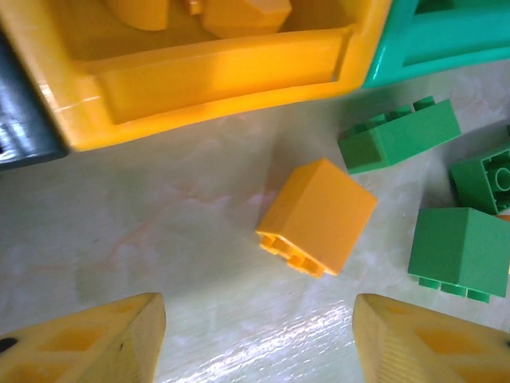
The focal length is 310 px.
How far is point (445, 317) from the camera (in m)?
0.072
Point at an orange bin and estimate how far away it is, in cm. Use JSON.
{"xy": [117, 83], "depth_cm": 9.6}
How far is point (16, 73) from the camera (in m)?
0.082
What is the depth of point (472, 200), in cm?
17.9
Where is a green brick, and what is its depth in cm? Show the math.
Pixel: (392, 137)
Opposite edges: (343, 155), (454, 114)
Span in pixels = √((454 − 343)² + (155 − 114)²) = 118 px
True span ≈ 5.7 cm
Depth = focal length × true span ÷ span in pixels = 310 × 5.7 ÷ 118 = 15.0 cm
